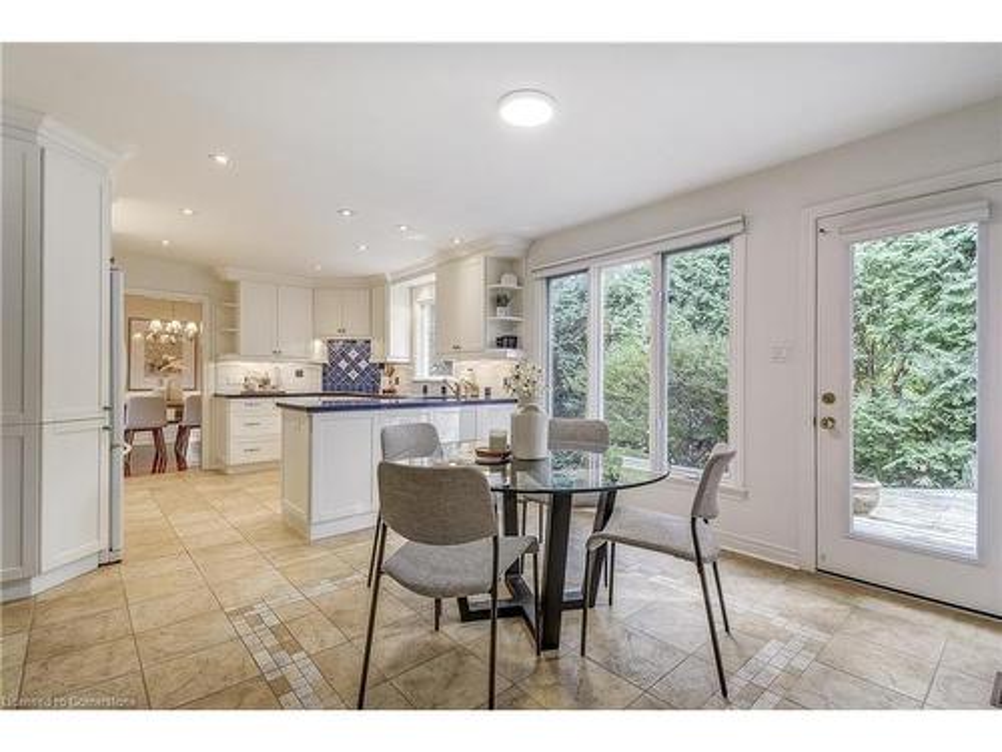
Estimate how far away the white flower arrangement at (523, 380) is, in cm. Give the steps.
Opposite edges: (522, 360), (522, 404)
True size ≈ 22.1 cm
Size in the image = 404 − 360 = 44 px
Focal length ≈ 470 px
Depth = focal length × true size ÷ size in the image = 470 × 22.1 ÷ 44 = 236.1 cm
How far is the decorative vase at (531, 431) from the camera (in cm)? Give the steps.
Opposite edges: (529, 403), (529, 460)
True size ≈ 27.6 cm
Size in the image = 460 − 403 = 57 px
Depth = focal length × true size ÷ size in the image = 470 × 27.6 ÷ 57 = 227.6 cm
